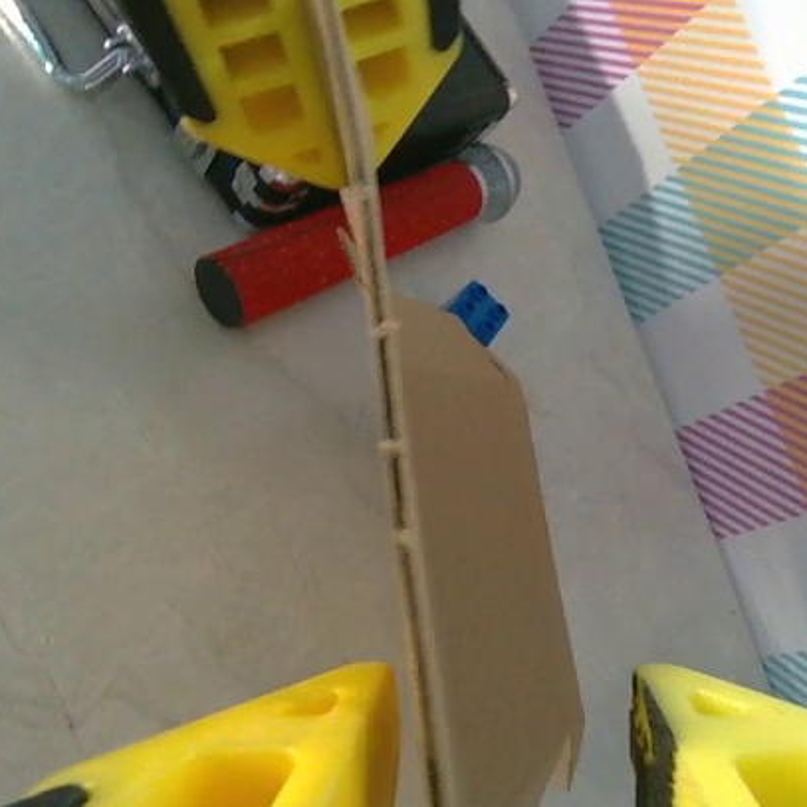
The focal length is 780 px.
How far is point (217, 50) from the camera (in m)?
0.12
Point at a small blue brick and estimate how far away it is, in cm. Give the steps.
Location: (484, 316)
Edge pixels: (458, 291), (499, 329)
Span in the image = √((499 - 458)² + (329 - 291)²) = 56 px
Real span ≈ 3.3 cm
Depth = focal length · real span / span in the image = 780 · 3.3 / 56 = 46.0 cm
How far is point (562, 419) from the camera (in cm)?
52.4
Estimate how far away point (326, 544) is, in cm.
39.4
